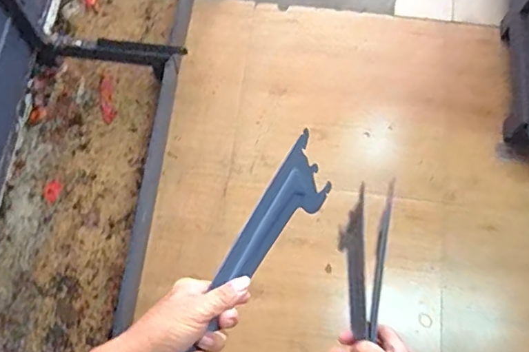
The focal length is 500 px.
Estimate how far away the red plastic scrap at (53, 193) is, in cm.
130.8
